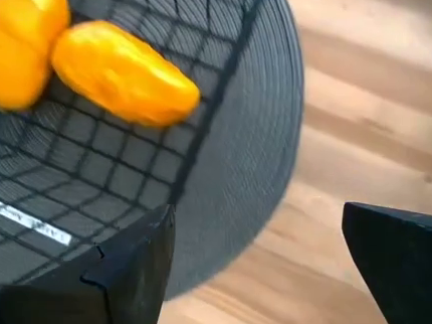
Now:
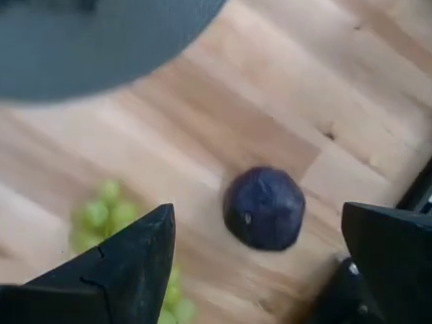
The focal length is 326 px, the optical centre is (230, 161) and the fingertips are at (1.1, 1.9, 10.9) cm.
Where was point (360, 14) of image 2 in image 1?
[427, 167]
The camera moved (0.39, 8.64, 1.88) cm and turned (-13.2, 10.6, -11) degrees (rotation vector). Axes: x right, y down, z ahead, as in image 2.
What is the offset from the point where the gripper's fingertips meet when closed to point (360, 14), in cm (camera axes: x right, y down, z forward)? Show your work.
Same point in image 1: (427, 167)
Lens distortion: small
Without the rotation = (427, 167) rotated by (13.2, -10.6, 11) degrees = (356, 123)
Disparity in y = 123 - 14 = 109 px
Pixels from centre = 123 - 161 = -38 px
Depth = (focal length * move down - pixels from centre * move ahead) / disparity = (326 * 8.64 - (-38) * 1.88) / 109 = (2816.64 - (-71.44)) / 109 = 2888.08 / 109 = 26.5 cm
Right of the camera = (x - centre x) * depth / focal length = (360 - 230) * 26.5 / 326 = 10.6 cm
Down from the camera = (y - centre y) * depth / focal length = (14 - 161) * 26.5 / 326 = -11.9 cm
From the fingertips = (right, down, depth) - fingertips = (10.6, -11.9, 26.5) - (1.1, 1.9, 10.9) = (9.5, -13.8, 15.6) cm
Would closing now pinch that exact spot? no
